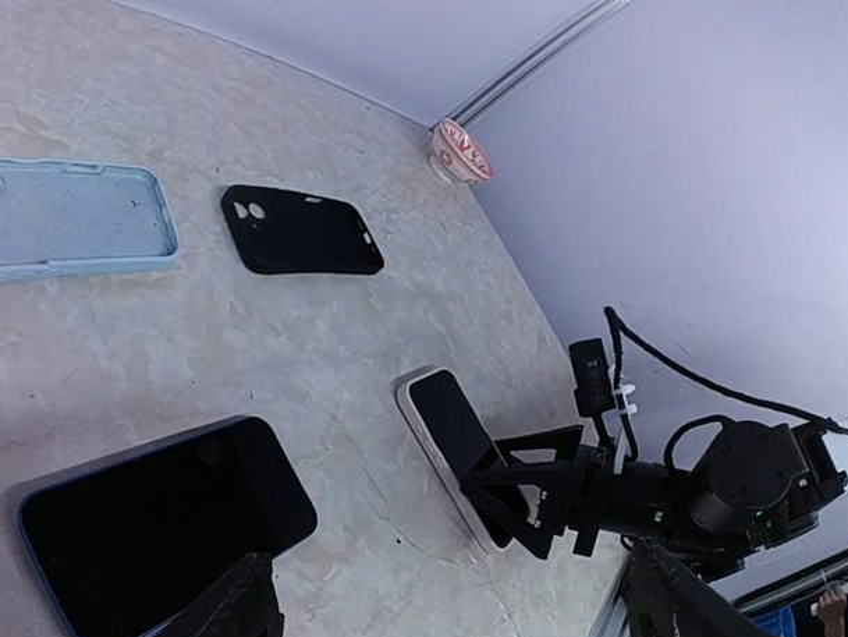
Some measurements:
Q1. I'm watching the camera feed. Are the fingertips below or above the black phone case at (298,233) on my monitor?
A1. Below

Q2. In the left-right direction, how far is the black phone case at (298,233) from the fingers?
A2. Left 11.4 cm

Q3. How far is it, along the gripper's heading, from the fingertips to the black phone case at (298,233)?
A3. Approx. 29.8 cm

